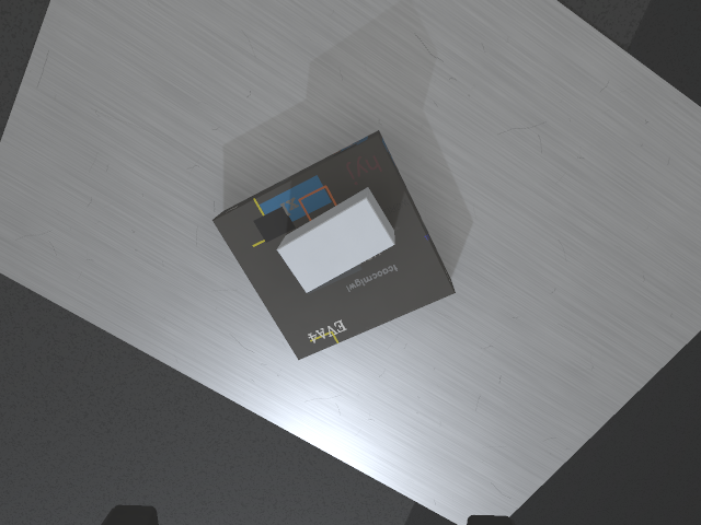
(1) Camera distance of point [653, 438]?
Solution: 122.7 cm
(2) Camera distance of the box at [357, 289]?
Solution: 38.7 cm
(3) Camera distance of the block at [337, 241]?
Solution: 33.8 cm
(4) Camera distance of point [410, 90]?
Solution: 36.2 cm
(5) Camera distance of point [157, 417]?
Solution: 47.9 cm
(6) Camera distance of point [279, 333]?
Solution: 43.8 cm
